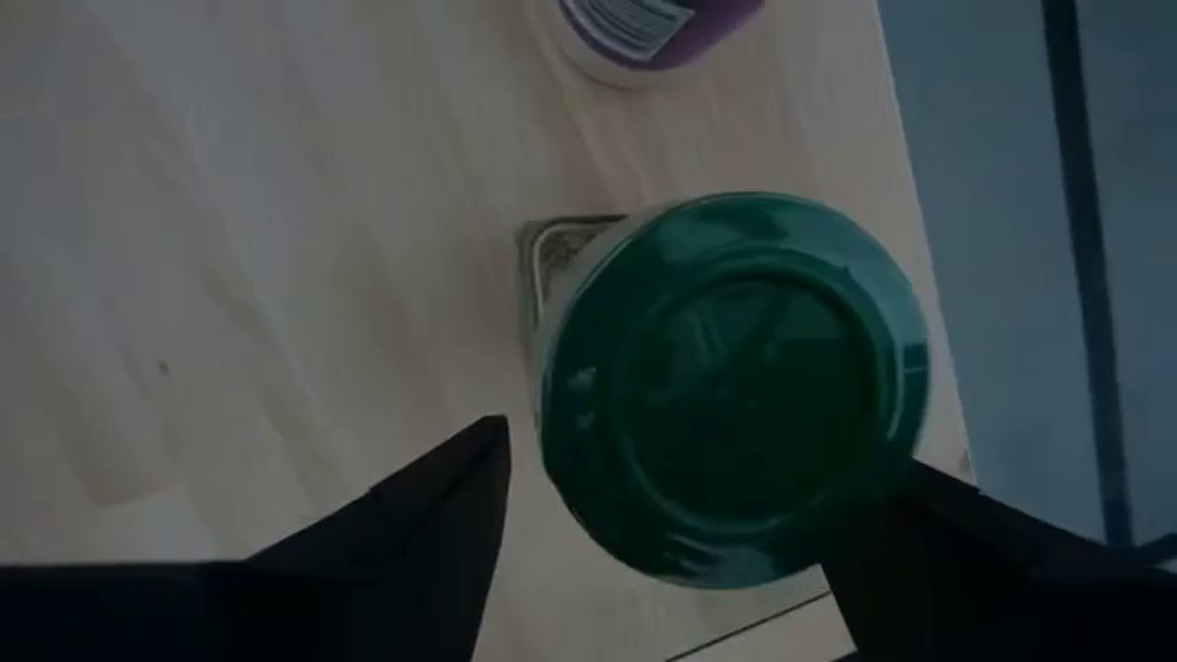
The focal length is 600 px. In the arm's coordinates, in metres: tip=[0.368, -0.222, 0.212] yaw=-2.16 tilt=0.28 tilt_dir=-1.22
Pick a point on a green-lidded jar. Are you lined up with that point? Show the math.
Green-lidded jar: at (727, 388)
Going straight down, the gripper lands at: (651, 435)
Gap right in the image ~ -0.002 m
Gap up in the image ~ 0.018 m
Image right, in the arm's axes = (cos(yaw), sin(yaw)) = (cos(-2.16), sin(-2.16)) = (-0.556, -0.831)
Image up, in the arm's axes = (-sin(yaw), cos(yaw)) = (0.831, -0.556)
Move = gap right * image right + gap up * image up = -0.002 * (-0.556, -0.831) + 0.018 * (0.831, -0.556) = (0.016, -0.008) m
New position = tip + move = (0.368, -0.222) + (0.016, -0.008) = (0.384, -0.230) m
Distance to move = sqrt(0.016**2 + (-0.008)**2) = 0.018 m
Lined up (within 0.02 m)? 0.018 < 0.02, so yes
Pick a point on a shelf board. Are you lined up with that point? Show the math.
Shelf board: at (260, 221)
Going straight down, the gripper lands at: (651, 435)
Gap right in the image ~ -0.085 m
Gap up in the image ~ 0.041 m
Image right, in the arm's axes = (cos(yaw), sin(yaw)) = (cos(-2.16), sin(-2.16)) = (-0.556, -0.831)
Image up, in the arm's axes = (-sin(yaw), cos(yaw)) = (0.831, -0.556)
Move = gap right * image right + gap up * image up = -0.085 * (-0.556, -0.831) + 0.041 * (0.831, -0.556) = (0.081, 0.048) m
New position = tip + move = (0.368, -0.222) + (0.081, 0.048) = (0.449, -0.174) m
Distance to move = sqrt(0.081**2 + 0.048**2) = 0.094 m
Lined up (within 0.02 m)? 0.094 >= 0.02, so no
